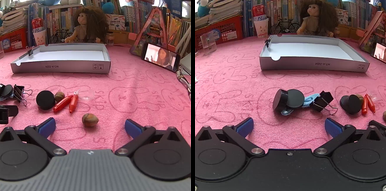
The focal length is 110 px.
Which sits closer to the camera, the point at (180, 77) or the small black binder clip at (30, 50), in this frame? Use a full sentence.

The point at (180, 77) and the small black binder clip at (30, 50) differ in depth, and the closer of them is the point at (180, 77).

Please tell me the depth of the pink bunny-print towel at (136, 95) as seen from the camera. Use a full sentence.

The pink bunny-print towel at (136, 95) is at a depth of 8.6 inches.

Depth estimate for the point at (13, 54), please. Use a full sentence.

The point at (13, 54) has a depth from the camera of 18.7 inches.

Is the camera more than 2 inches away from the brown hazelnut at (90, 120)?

Yes.

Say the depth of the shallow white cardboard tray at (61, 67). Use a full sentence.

Relative to the camera, the shallow white cardboard tray at (61, 67) sits at a depth of 10.5 inches.

